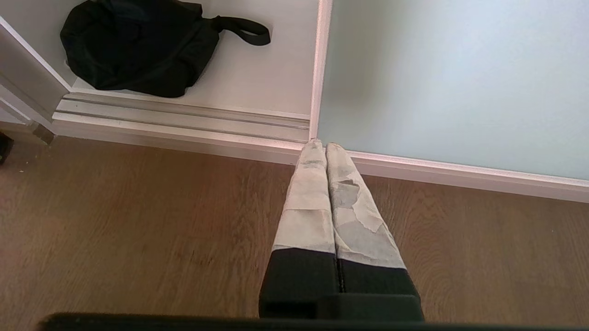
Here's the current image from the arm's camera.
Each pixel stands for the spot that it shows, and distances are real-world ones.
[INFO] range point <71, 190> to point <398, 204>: 829 mm
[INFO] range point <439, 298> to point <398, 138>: 368 mm
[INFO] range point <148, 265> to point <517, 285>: 846 mm
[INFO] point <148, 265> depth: 666 mm
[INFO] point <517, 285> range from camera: 671 mm
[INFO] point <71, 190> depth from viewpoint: 742 mm
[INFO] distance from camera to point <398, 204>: 739 mm
